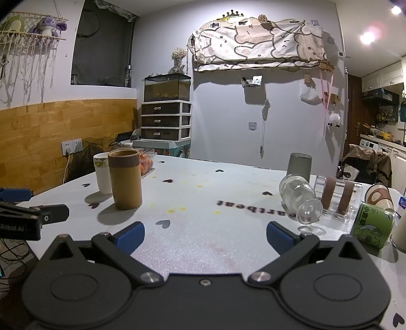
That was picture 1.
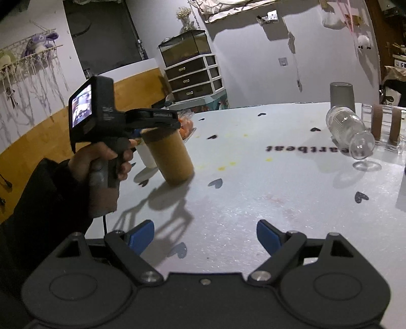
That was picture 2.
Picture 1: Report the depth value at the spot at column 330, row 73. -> 91.1cm.
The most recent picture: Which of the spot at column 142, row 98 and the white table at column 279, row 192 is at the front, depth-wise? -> The white table at column 279, row 192.
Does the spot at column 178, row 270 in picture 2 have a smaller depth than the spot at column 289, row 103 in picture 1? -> Yes.
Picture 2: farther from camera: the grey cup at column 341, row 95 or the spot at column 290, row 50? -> The spot at column 290, row 50.
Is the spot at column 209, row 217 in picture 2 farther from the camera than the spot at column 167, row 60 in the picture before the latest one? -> No.
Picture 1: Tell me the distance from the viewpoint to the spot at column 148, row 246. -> 28.3cm.
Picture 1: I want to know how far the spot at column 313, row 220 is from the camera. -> 33.2cm.
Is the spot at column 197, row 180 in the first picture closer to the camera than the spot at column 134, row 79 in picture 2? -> Yes.
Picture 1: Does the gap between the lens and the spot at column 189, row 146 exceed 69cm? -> Yes.
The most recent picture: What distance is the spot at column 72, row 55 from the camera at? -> 80.8cm.
